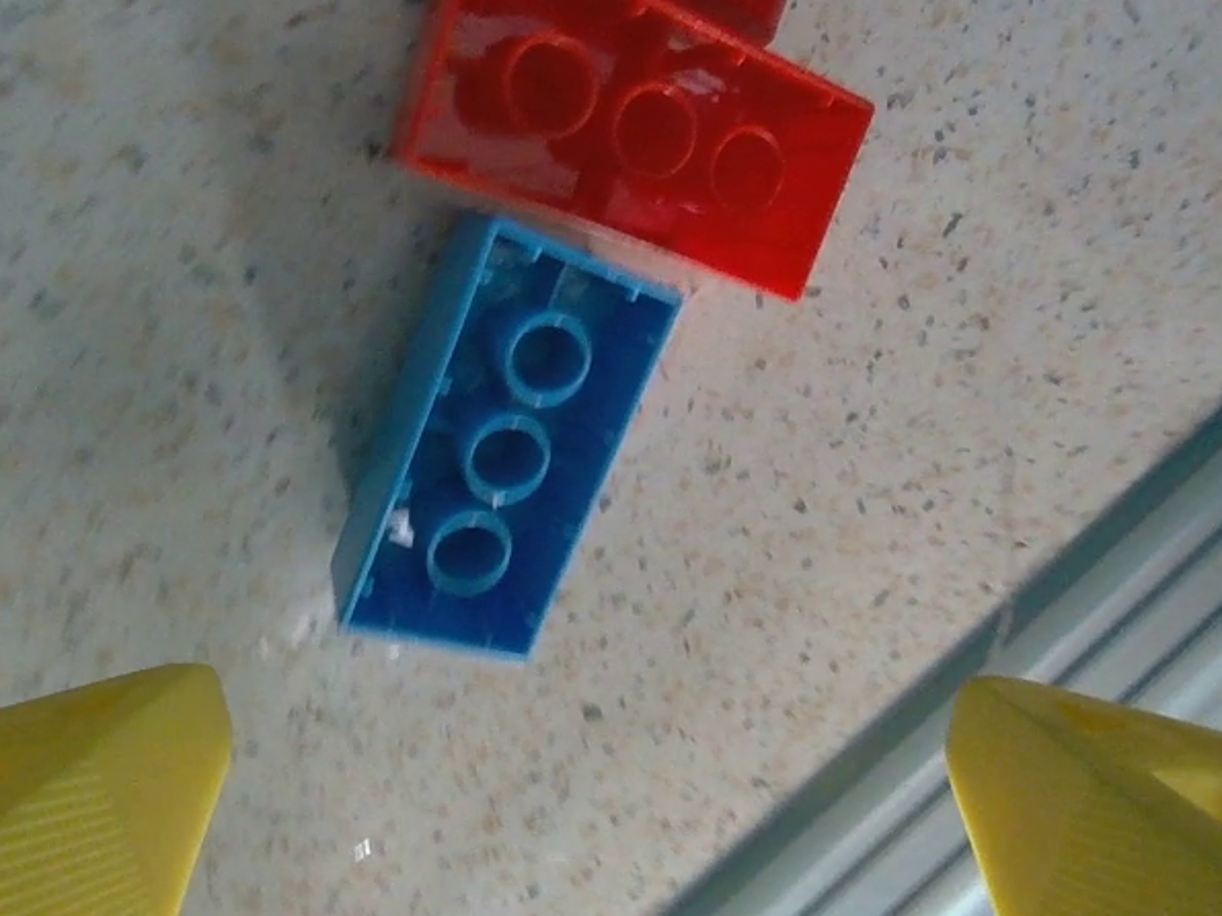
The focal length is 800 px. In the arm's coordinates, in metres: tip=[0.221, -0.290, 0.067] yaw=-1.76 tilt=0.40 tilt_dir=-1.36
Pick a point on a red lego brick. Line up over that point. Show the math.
Red lego brick: at (637, 134)
Where the gripper would land: (505, 576)
Error right in the picture ≈ 0.020 m
Error up in the picture ≈ 0.065 m
Picture right, in the arm's axes = (cos(yaw), sin(yaw)) = (cos(-1.76), sin(-1.76)) = (-0.188, -0.982)
Picture up, in the arm's axes = (-sin(yaw), cos(yaw)) = (0.982, -0.188)
Move = error right × picture right + error up × picture up = 0.020 × (-0.188, -0.982) + 0.065 × (0.982, -0.188) = (0.060, -0.032) m
Target = tip + move = (0.221, -0.290) + (0.060, -0.032) = (0.281, -0.322) m
Length of the move = √(0.060² + (-0.032)²) = 0.068 m
Lined up already (within 0.02 m)? 0.068 ≥ 0.02, so no
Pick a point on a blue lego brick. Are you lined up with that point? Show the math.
Blue lego brick: at (504, 465)
Where the gripper would land: (505, 576)
Error right in the picture ≈ 0.001 m
Error up in the picture ≈ 0.017 m
Picture right, in the arm's axes = (cos(yaw), sin(yaw)) = (cos(-1.76), sin(-1.76)) = (-0.188, -0.982)
Picture up, in the arm's axes = (-sin(yaw), cos(yaw)) = (0.982, -0.188)
Move = error right × picture right + error up × picture up = 0.001 × (-0.188, -0.982) + 0.017 × (0.982, -0.188) = (0.017, -0.004) m
Target = tip + move = (0.221, -0.290) + (0.017, -0.004) = (0.238, -0.294) m
Length of the move = √(0.017² + (-0.004)²) = 0.017 m
Lined up (within 0.02 m)? 0.017 < 0.02, so yes
